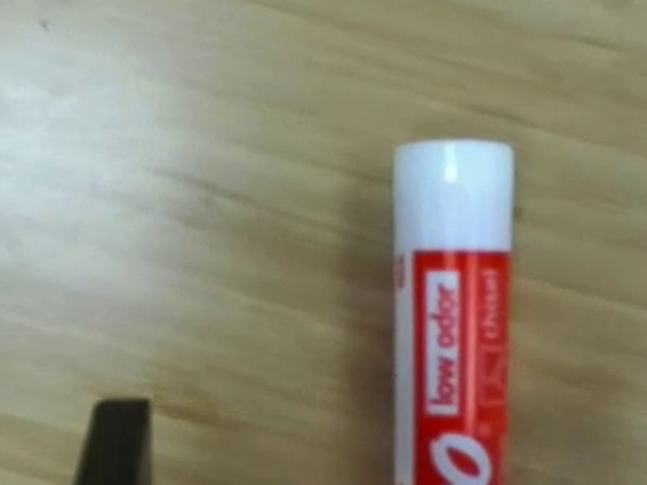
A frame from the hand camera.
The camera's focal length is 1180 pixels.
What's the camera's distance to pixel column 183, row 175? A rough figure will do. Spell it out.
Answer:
Twenty centimetres.
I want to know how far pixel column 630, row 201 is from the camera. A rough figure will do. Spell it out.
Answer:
Twenty centimetres.
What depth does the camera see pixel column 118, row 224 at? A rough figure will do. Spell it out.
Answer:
Nineteen centimetres.
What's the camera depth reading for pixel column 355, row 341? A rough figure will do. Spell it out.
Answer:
Nineteen centimetres.
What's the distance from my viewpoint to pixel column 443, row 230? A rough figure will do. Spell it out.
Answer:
Seventeen centimetres.
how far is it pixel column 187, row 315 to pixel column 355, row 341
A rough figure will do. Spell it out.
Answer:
Three centimetres.
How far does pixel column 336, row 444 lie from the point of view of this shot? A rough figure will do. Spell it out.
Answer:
Nineteen centimetres.
